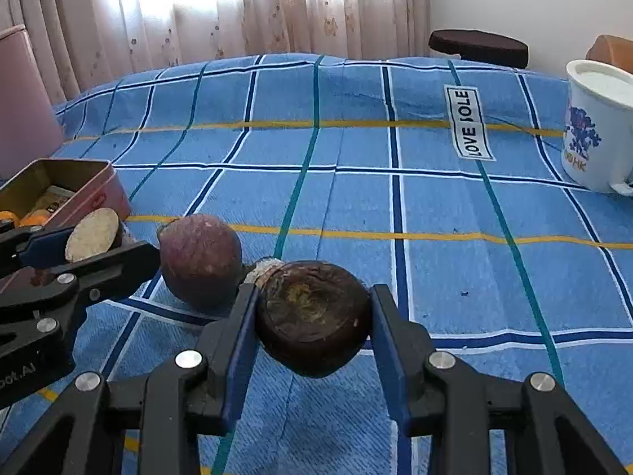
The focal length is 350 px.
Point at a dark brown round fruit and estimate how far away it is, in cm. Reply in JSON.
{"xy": [312, 318], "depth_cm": 10.3}
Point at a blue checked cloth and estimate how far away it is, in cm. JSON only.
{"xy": [522, 269], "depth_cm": 17.6}
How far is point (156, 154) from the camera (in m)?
0.350
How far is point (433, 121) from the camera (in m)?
0.320
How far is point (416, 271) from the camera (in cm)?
18.8
